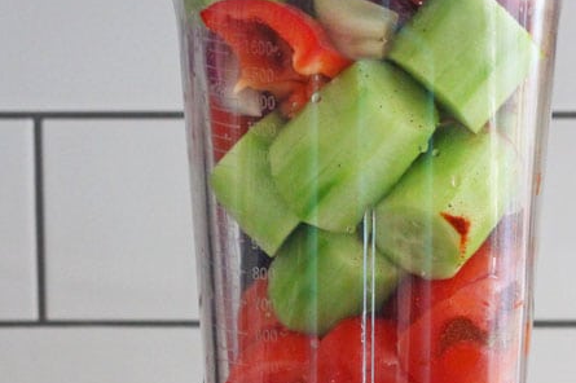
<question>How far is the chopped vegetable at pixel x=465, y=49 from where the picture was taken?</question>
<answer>76.6 cm.</answer>
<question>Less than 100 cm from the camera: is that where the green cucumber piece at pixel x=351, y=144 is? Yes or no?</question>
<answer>Yes.</answer>
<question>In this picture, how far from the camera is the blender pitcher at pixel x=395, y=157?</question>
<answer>77.0 cm.</answer>
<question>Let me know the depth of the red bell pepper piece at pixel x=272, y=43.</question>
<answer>77.4 cm.</answer>
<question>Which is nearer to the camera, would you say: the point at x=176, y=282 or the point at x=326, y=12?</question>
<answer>The point at x=326, y=12.</answer>
